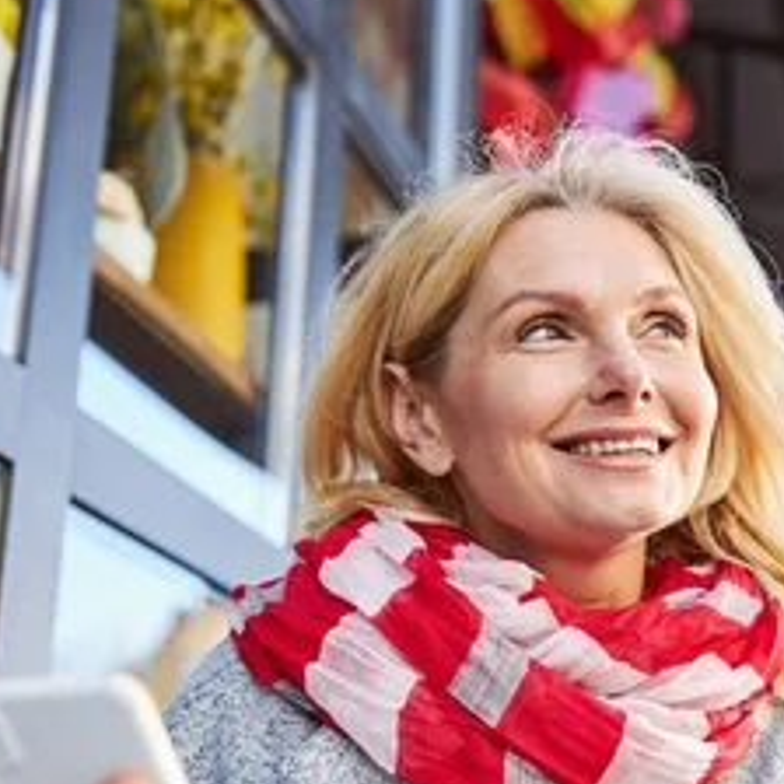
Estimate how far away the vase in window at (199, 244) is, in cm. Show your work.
Edges: (207, 149), (205, 344)
Actual span ~ 30.8 cm
Span in the image = sqrt((207 - 205)**2 + (344 - 149)**2) = 195 px
Focal length ~ 1860 px
Distance = focal length * actual span / span in the image = 1860 * 30.8 / 195 = 293.8 cm
